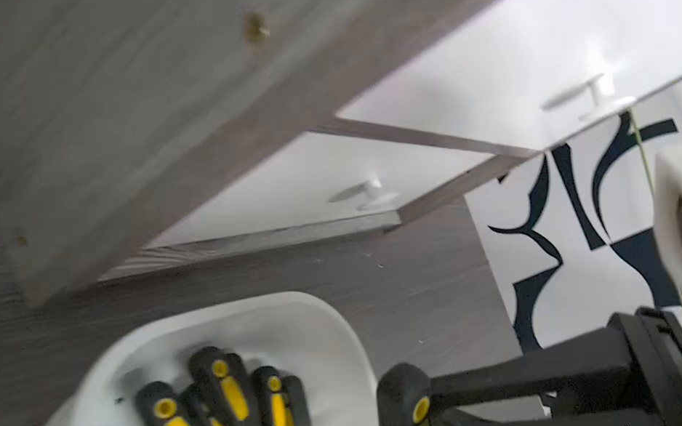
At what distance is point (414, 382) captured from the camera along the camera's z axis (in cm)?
15.6

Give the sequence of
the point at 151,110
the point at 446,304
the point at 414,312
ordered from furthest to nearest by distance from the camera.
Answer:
the point at 446,304
the point at 414,312
the point at 151,110

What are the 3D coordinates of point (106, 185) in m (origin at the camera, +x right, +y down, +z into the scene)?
(-0.085, -0.008, 0.208)

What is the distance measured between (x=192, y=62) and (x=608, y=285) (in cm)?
67.8

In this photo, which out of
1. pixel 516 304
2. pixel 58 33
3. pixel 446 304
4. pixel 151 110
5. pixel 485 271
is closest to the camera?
pixel 151 110

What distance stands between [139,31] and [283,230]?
18.7 cm

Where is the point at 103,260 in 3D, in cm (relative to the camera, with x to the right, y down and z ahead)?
(-9.2, 2.0, 21.6)

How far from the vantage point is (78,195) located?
0.218 metres

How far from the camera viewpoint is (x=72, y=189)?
0.718 ft

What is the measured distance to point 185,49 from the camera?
17.9 cm

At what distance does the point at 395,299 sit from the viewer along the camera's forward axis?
18.47 inches

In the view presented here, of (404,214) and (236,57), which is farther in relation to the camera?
(404,214)

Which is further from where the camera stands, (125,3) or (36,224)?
(36,224)

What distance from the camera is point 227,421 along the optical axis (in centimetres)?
25.4

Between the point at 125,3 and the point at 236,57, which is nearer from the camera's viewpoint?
the point at 236,57

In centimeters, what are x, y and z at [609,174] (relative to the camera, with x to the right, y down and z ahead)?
(39.2, -5.4, 66.3)

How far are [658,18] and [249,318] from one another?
0.231 meters

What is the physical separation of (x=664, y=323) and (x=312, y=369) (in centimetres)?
20.2

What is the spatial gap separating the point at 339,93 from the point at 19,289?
0.182 m

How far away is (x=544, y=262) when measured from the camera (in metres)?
0.721

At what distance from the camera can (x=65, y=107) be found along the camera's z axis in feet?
0.714

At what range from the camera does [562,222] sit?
704mm

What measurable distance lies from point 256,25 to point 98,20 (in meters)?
0.073
